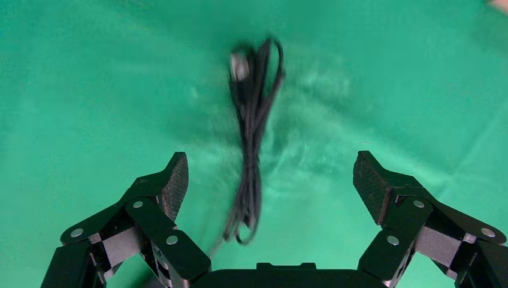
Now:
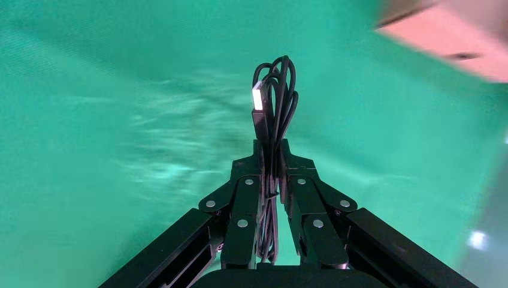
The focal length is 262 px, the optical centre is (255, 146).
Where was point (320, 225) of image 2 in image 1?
on the gripper
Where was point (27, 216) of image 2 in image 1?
[69, 209]
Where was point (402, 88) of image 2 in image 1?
[484, 81]
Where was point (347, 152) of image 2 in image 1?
[411, 153]
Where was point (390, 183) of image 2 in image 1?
[452, 188]
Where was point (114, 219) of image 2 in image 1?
hidden
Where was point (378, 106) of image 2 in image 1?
[453, 102]
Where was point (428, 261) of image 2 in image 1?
on the gripper
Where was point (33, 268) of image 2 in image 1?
hidden
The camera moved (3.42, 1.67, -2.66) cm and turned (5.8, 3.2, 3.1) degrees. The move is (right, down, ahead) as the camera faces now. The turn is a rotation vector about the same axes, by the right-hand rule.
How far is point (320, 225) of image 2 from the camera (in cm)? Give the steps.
In image 1: it moves with the camera, so can't triangulate
Depth ≈ 8.7 cm
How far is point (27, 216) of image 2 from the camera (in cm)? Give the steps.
In image 1: (69, 209)
Lens distortion: small
Without the rotation = (69, 209) rotated by (-5.8, -3.2, -3.1) degrees = (44, 253)
Shift in y = 253 - 216 = 37 px
Pixels from centre = 253 - 146 = 107 px
Depth = (focal length · move down - pixels from centre · move ahead) / shift = (262 · 1.67 - 107 · (-2.66)) / 37 = (437.54 - (-284.62)) / 37 = 722.16 / 37 = 19.5 cm
